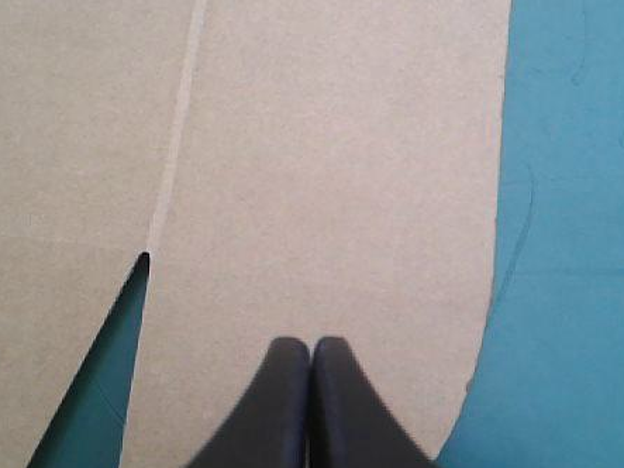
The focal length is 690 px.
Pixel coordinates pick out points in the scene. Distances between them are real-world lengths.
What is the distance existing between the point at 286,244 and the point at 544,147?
8.6cm

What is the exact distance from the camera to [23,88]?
0.227 m

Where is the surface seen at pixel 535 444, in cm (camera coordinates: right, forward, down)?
(6.3, 20.0, 5.9)

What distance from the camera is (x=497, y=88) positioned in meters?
0.222

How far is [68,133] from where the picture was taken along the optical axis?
0.223 metres

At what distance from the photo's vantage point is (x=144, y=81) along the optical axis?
0.226 meters

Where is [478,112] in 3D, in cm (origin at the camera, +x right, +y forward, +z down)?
(5.3, 22.1, -3.9)

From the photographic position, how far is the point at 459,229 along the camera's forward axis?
0.699 feet

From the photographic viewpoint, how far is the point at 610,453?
0.653 ft

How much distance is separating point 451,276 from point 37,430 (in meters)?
0.128

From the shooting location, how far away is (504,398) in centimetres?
20.3

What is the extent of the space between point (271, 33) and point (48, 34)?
75 millimetres

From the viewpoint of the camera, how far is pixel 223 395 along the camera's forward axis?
20.4cm

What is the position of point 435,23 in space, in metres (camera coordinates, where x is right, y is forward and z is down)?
(0.041, 0.228, -0.070)

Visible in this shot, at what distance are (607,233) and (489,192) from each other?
37mm

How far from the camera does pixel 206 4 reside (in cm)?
23.2

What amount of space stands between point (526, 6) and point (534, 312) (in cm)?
10.0

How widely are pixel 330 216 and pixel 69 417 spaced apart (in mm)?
96
